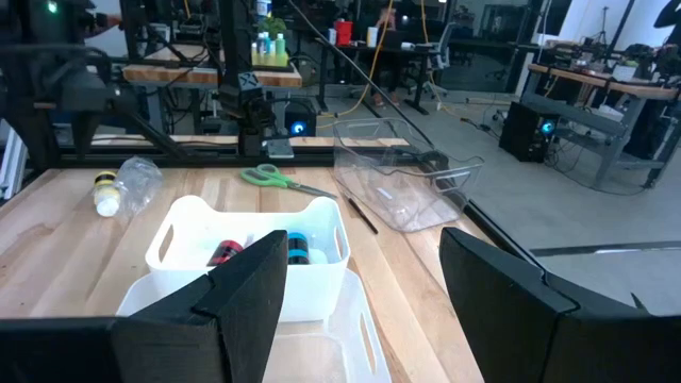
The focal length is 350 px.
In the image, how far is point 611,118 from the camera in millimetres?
2885

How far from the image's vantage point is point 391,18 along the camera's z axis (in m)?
4.145

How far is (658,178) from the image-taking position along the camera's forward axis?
2922mm

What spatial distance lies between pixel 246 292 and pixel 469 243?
0.195ft

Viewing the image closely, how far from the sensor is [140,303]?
0.331 m

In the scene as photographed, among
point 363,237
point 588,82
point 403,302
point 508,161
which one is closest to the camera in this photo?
point 403,302

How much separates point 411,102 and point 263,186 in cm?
446.4

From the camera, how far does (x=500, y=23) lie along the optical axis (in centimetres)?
443.2

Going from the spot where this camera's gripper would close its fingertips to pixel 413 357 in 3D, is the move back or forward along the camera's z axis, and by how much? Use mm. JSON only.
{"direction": "forward", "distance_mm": 239}

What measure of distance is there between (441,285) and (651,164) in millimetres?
3427

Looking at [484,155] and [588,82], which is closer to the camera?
[588,82]

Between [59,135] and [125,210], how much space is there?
0.259 meters

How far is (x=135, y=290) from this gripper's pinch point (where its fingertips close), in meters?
0.307

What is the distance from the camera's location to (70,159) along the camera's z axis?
63.2cm

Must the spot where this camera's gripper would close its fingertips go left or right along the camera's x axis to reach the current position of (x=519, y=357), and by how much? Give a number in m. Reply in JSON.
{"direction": "right", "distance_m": 0.026}

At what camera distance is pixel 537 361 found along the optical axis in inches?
2.53

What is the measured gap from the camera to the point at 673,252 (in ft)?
7.006

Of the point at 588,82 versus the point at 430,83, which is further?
the point at 430,83

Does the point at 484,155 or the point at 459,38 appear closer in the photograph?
the point at 484,155

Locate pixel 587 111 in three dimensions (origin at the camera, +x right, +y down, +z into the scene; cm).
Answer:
(218.5, -70.1, 300.1)

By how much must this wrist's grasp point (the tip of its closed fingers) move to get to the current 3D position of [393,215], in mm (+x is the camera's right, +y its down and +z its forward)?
(77, 20, 445)

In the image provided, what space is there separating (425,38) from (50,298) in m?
4.691

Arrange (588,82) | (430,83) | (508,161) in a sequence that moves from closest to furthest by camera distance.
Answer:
(588,82) → (508,161) → (430,83)

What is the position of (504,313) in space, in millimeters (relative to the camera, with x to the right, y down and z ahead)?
(36, 26, 74)

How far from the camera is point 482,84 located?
482.7cm

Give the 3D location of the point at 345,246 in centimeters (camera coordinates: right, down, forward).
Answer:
(0.8, 6.0, 37.7)

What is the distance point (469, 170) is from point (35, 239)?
604 mm
